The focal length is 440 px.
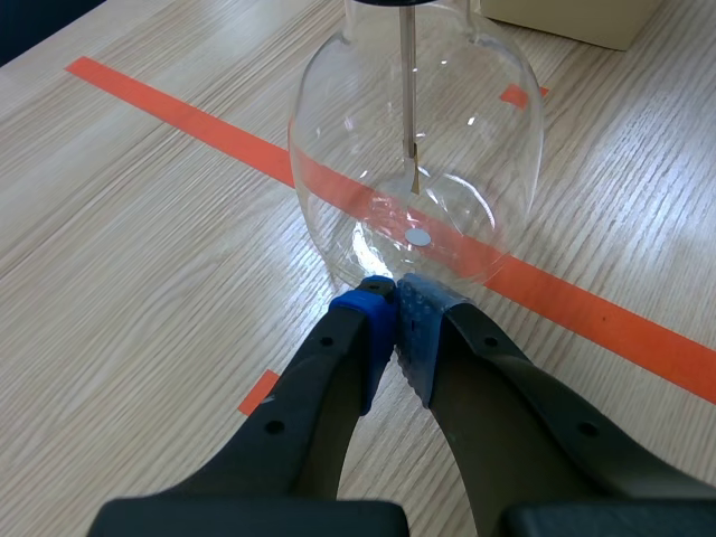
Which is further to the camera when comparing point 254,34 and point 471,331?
point 254,34

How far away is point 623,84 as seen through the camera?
0.241 metres

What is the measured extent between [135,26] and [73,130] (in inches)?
5.04

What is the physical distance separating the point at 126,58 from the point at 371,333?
0.343m

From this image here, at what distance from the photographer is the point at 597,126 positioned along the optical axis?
22.7 centimetres

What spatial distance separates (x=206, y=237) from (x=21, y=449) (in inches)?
4.70

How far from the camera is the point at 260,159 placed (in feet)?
0.823

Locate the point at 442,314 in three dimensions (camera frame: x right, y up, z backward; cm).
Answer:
(1.9, -0.9, -10.3)

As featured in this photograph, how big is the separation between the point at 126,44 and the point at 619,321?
1.296ft

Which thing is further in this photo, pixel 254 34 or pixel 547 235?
pixel 254 34

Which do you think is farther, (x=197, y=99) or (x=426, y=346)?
(x=197, y=99)

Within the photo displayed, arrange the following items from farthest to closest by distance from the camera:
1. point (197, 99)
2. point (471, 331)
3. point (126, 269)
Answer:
point (197, 99) → point (126, 269) → point (471, 331)

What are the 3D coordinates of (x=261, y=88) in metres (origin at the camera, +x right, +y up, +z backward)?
(-0.066, 0.124, -0.288)

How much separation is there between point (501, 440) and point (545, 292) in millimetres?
116

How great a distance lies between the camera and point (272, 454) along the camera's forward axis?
0.063 meters

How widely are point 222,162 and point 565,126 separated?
19.1 cm

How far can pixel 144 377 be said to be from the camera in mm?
190

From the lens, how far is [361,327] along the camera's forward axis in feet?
0.331

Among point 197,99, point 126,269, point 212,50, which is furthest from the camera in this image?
point 212,50

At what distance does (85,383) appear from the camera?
0.632ft

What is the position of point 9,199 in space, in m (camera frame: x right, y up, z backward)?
(-0.216, 0.048, -0.267)

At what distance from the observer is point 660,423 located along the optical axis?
0.151 metres

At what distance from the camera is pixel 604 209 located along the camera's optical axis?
0.200 meters
